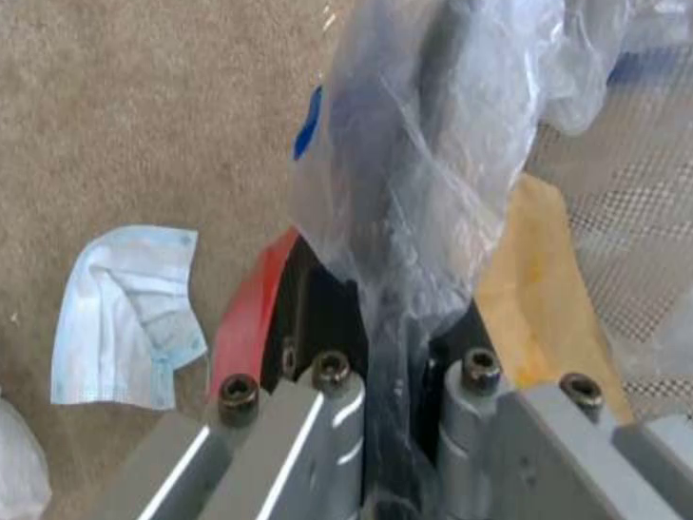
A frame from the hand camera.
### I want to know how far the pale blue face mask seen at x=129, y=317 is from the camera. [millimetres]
358 mm

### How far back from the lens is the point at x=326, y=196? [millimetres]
118 mm

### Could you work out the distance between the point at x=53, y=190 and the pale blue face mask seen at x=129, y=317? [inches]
4.0 in

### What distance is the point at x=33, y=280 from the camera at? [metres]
0.355 m

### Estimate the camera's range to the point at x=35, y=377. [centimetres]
34.8 cm

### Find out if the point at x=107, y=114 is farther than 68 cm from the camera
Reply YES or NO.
NO

